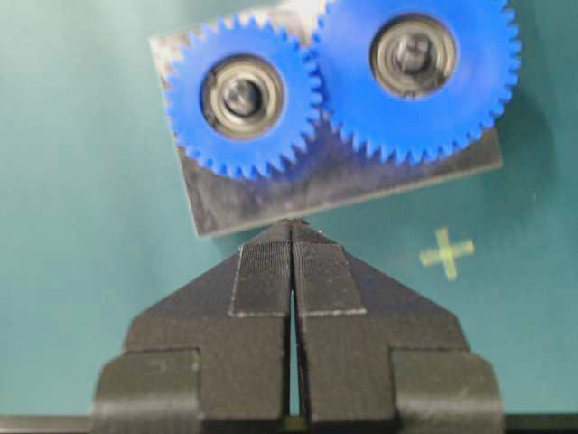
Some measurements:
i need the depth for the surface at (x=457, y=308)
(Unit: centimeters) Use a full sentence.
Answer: The camera sees the surface at (x=457, y=308) at a depth of 29.6 centimeters.
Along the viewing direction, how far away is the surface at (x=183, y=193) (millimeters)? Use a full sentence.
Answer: The camera sees the surface at (x=183, y=193) at a depth of 312 millimeters.
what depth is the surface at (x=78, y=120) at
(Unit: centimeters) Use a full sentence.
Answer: From the viewpoint of this photo, the surface at (x=78, y=120) is 31.8 centimeters away.
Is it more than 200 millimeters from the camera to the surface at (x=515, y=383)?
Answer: Yes
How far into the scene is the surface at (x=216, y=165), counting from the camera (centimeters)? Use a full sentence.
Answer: The depth of the surface at (x=216, y=165) is 23.5 centimeters.
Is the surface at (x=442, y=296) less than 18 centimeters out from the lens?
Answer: No
